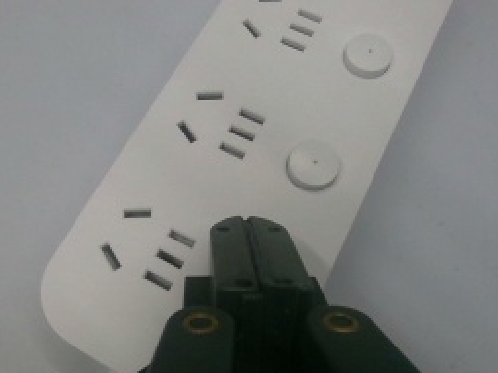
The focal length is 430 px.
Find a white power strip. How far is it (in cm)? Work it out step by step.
Location: (259, 142)
Endpoints: (158, 99), (349, 226)
Size in pixels = √((349 − 158)² + (226 − 99)²) = 229 px
Physical size ≈ 6.5 cm
Distance from the camera = focal length × physical size ÷ size in pixels = 430 × 6.5 ÷ 229 = 12.2 cm
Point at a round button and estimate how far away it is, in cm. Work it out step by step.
Location: (369, 52)
Endpoints: (344, 56), (393, 56)
Size in pixels = 393 − 344 = 49 px
Physical size ≈ 1.5 cm
Distance from the camera = focal length × physical size ÷ size in pixels = 430 × 1.5 ÷ 49 = 13.2 cm
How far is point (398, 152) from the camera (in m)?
0.154
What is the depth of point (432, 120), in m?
0.158
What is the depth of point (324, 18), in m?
0.134
